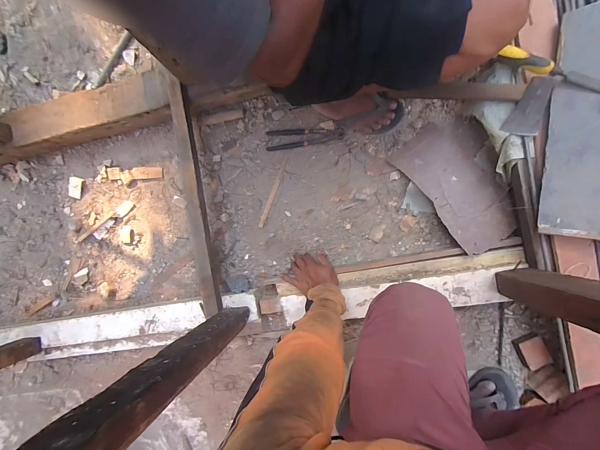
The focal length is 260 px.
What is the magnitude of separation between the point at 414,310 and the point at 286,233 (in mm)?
427

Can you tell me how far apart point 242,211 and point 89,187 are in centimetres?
53.4

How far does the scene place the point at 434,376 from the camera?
1.199 feet

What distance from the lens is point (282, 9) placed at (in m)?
0.329

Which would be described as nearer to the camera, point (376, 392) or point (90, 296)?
point (376, 392)

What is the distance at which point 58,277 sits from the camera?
0.858 metres

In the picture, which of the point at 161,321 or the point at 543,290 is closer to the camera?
the point at 543,290

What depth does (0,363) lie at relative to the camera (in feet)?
2.259

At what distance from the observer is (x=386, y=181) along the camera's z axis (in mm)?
711

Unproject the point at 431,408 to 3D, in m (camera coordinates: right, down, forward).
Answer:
(0.180, 0.252, 0.354)

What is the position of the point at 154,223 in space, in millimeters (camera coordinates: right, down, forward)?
(-461, -5, 818)

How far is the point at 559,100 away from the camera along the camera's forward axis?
53.1cm

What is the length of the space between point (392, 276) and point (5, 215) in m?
1.225

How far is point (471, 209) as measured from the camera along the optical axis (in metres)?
0.636

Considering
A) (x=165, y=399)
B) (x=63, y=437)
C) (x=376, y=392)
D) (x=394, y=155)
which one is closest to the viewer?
(x=63, y=437)

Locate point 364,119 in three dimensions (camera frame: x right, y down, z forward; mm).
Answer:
(175, -287, 702)

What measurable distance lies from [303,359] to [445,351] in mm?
209

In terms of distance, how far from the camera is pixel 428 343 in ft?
1.231

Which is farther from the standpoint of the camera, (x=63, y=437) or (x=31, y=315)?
(x=31, y=315)

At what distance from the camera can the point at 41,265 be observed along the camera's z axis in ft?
2.837

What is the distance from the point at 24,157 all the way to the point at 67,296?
469mm

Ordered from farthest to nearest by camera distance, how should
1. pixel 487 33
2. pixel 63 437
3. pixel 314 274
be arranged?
pixel 314 274 → pixel 487 33 → pixel 63 437

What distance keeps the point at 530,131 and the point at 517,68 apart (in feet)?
0.451
